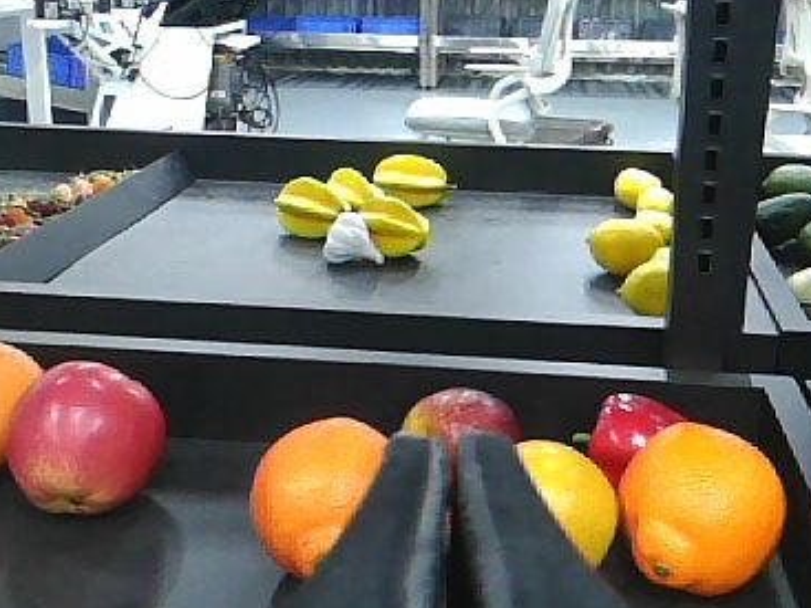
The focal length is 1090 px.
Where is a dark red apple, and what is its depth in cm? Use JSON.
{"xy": [87, 436], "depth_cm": 66.9}
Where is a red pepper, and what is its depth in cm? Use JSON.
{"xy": [633, 418], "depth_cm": 70.3}
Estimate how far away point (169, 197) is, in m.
1.486
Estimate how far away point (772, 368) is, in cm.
85.2
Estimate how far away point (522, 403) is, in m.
0.774
